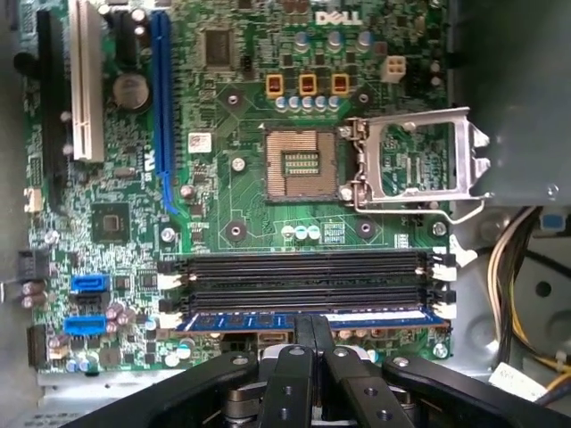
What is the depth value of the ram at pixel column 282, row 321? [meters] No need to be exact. 0.19 meters
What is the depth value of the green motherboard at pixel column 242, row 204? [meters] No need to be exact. 0.20 meters
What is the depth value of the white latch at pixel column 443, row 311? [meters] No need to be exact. 0.19 meters
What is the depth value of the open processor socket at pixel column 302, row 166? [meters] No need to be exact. 0.20 meters
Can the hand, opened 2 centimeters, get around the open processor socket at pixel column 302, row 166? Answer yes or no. no
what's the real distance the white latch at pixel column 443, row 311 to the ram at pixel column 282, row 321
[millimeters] 87 millimeters
